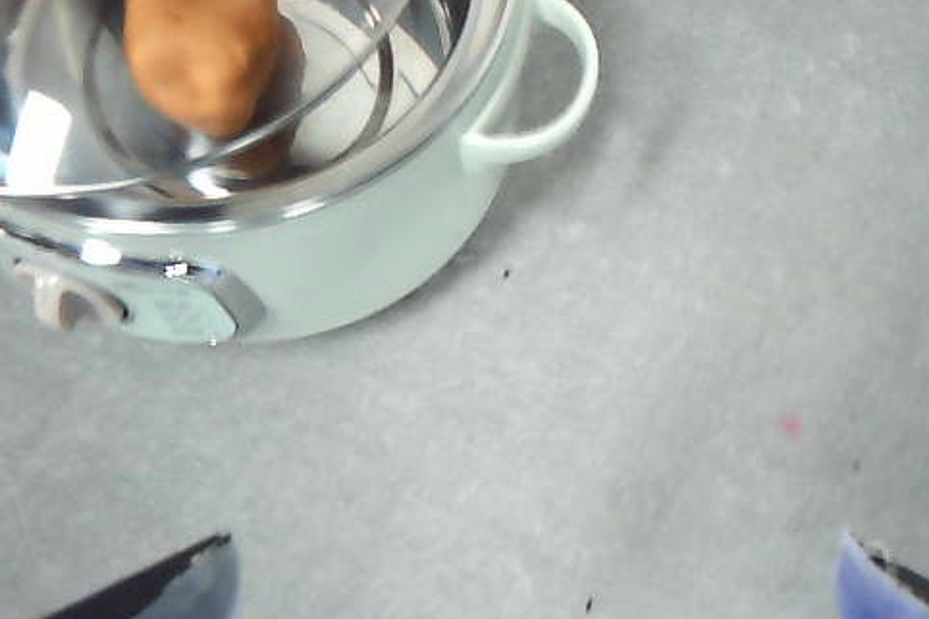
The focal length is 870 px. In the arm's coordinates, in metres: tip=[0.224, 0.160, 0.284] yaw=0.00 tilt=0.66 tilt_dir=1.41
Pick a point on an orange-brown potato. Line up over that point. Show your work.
Orange-brown potato: at (205, 18)
Going straight down, the gripper lands at: (475, 610)
Offset right in the picture: about -0.113 m
Offset up in the picture: about 0.211 m
Picture right, in the arm's axes = (cos(yaw), sin(yaw)) = (cos(0.00), sin(0.00)) = (1.000, 0.000)
Picture up, in the arm's axes = (-sin(yaw), cos(yaw)) = (0.000, 1.000)
Move = offset right * picture right + offset up * picture up = -0.113 * (1.000, 0.000) + 0.211 * (0.000, 1.000) = (-0.113, 0.211) m
Target = tip + move = (0.224, 0.160) + (-0.113, 0.211) = (0.111, 0.371) m
Length of the move = sqrt((-0.113)^2 + 0.211^2) = 0.239 m
Lined up to begin with (within 0.02 m)? 0.239 >= 0.02, so no
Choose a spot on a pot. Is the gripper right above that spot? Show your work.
Pot: at (338, 259)
Going straight down, the gripper lands at: (475, 610)
Offset right in the picture: about -0.060 m
Offset up in the picture: about 0.126 m
Picture right, in the arm's axes = (cos(yaw), sin(yaw)) = (cos(0.00), sin(0.00)) = (1.000, 0.000)
Picture up, in the arm's axes = (-sin(yaw), cos(yaw)) = (0.000, 1.000)
Move = offset right * picture right + offset up * picture up = -0.060 * (1.000, 0.000) + 0.126 * (0.000, 1.000) = (-0.060, 0.126) m
Target = tip + move = (0.224, 0.160) + (-0.060, 0.126) = (0.164, 0.286) m
Length of the move = sqrt((-0.060)^2 + 0.126^2) = 0.140 m
Lined up (within 0.02 m)? 0.140 >= 0.02, so no
